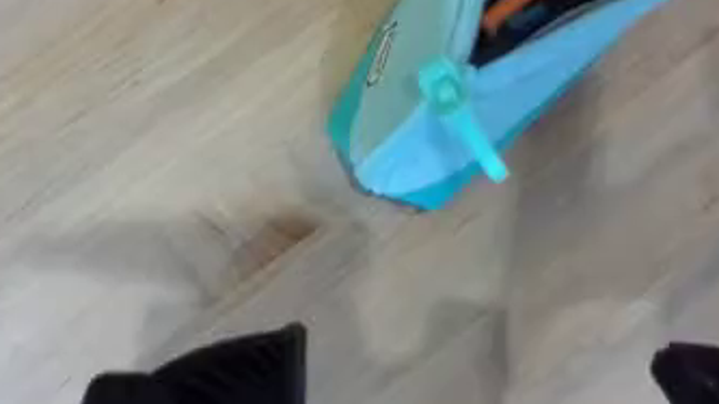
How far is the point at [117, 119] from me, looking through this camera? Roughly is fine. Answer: 41 cm
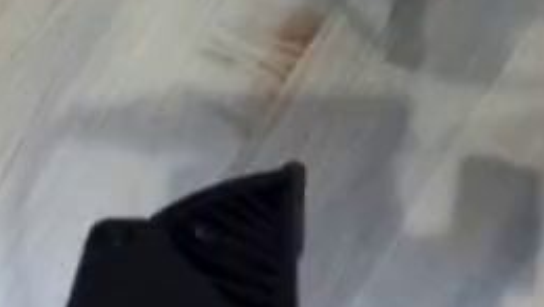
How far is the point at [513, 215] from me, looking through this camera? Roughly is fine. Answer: 39 cm
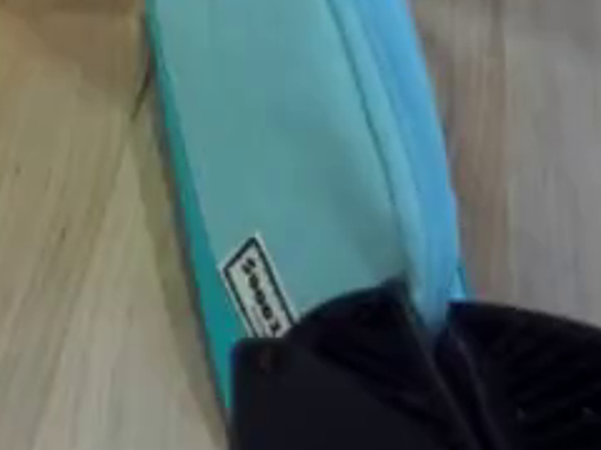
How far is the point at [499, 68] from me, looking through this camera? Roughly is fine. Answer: 37 cm
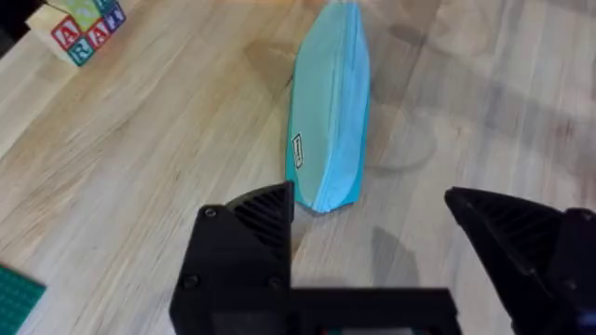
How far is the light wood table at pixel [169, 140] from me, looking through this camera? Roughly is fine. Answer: 37 cm
